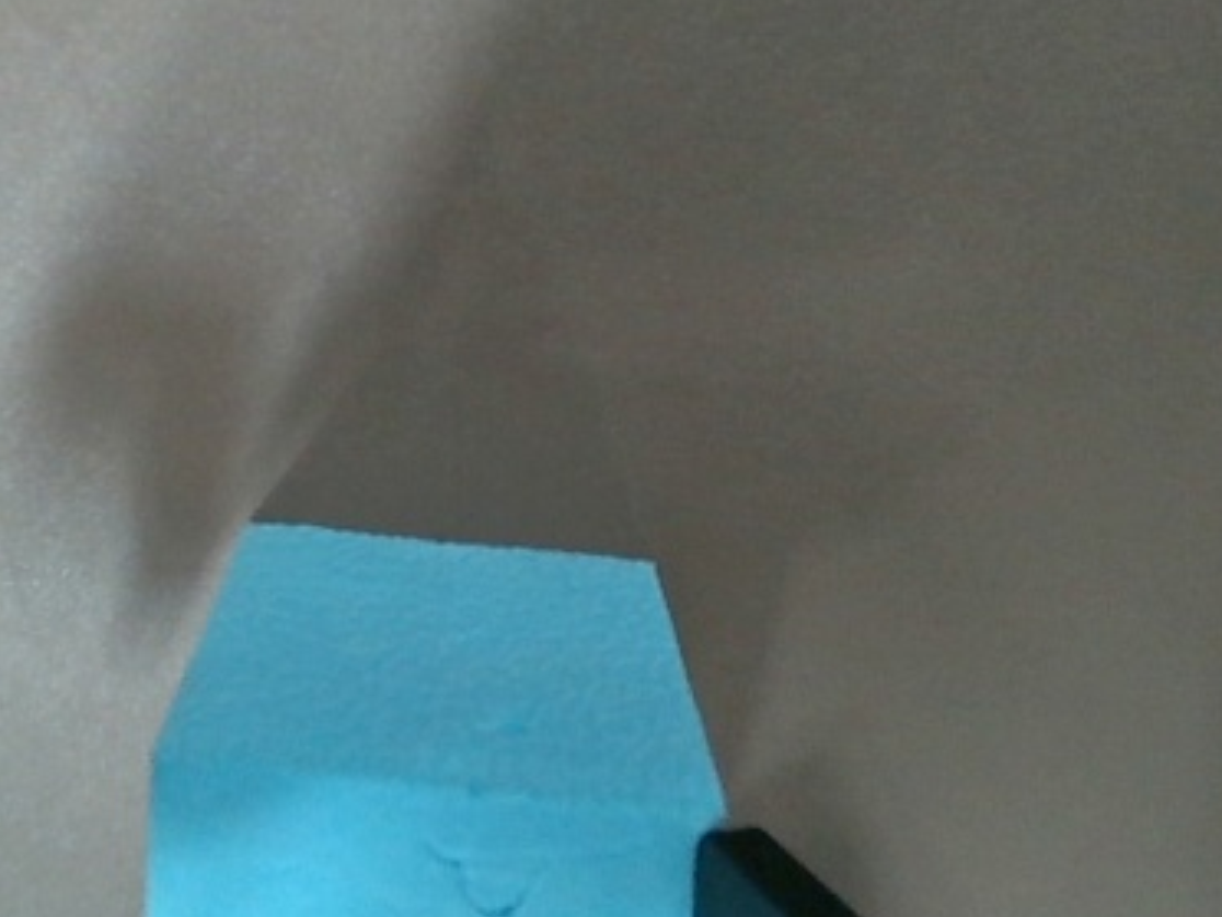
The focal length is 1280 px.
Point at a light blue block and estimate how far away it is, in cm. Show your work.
Location: (435, 780)
Edge pixels: (154, 832), (689, 848)
Size in pixels = sqrt((689 - 154)^2 + (848 - 832)^2) = 535 px
Actual size ≈ 5.3 cm
Depth = focal length * actual size / size in pixels = 1280 * 5.3 / 535 = 12.7 cm
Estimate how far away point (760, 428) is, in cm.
17.6
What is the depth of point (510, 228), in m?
0.170
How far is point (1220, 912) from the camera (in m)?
0.196
